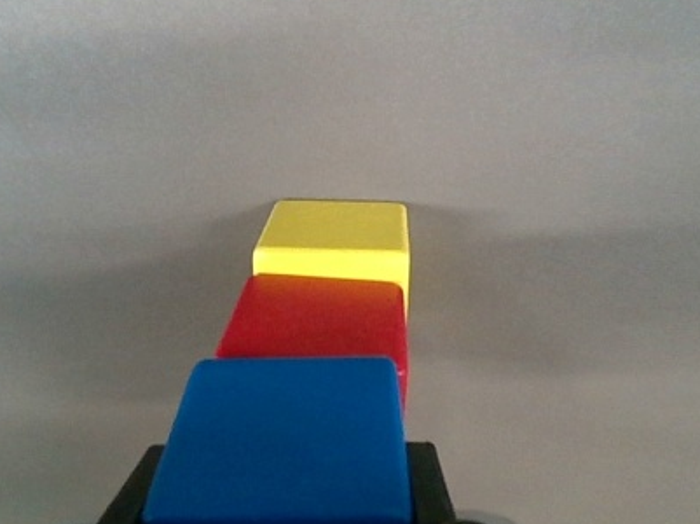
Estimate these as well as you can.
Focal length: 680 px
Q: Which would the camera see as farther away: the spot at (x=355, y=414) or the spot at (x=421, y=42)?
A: the spot at (x=421, y=42)
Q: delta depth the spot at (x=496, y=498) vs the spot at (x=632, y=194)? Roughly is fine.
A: 2 in
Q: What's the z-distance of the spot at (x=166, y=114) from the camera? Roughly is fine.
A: 9 in
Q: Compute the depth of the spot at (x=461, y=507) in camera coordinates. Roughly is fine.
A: 12 in
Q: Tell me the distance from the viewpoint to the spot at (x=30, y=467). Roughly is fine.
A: 12 in
